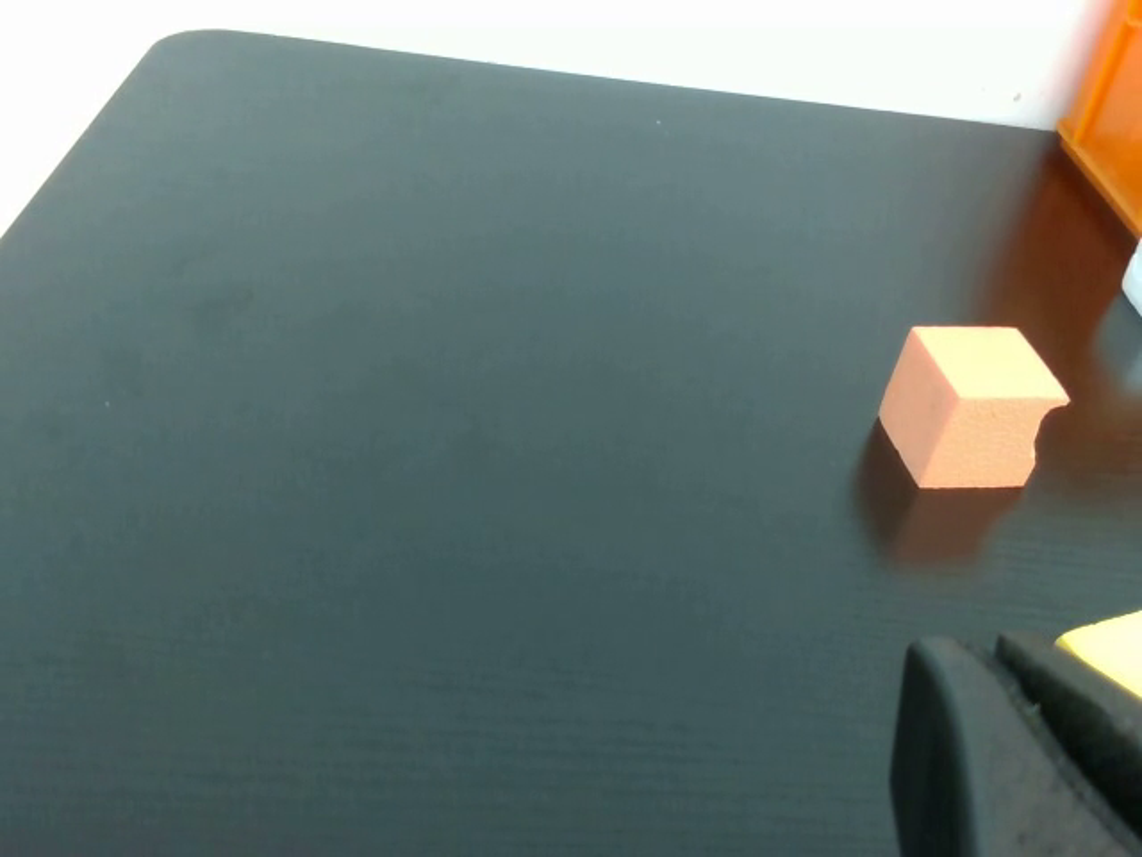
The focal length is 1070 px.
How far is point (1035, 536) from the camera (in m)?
0.336
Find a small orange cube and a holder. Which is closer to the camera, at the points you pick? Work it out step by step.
Small orange cube: at (969, 404), depth: about 32.5 cm
Holder: at (1110, 118), depth: about 53.3 cm
Compare the depths: 32.5 < 53.3
Closer: small orange cube
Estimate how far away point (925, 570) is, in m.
0.319
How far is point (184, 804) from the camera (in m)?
0.238
